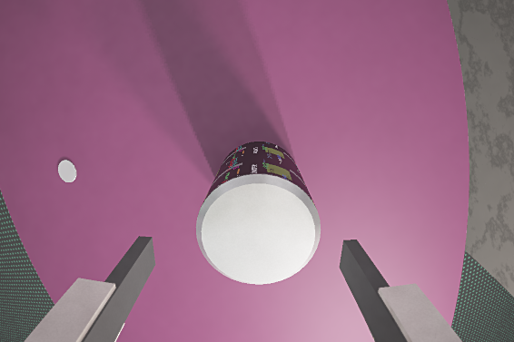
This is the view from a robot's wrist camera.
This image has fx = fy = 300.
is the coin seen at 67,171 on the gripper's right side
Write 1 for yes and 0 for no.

0

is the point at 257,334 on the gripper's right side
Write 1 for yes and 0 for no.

1

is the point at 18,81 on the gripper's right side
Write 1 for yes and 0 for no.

0

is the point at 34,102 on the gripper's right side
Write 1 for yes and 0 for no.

0

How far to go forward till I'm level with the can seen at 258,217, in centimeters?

Close to 1.0 centimeters.

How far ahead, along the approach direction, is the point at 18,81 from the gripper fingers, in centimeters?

I'd say 12.4 centimeters.

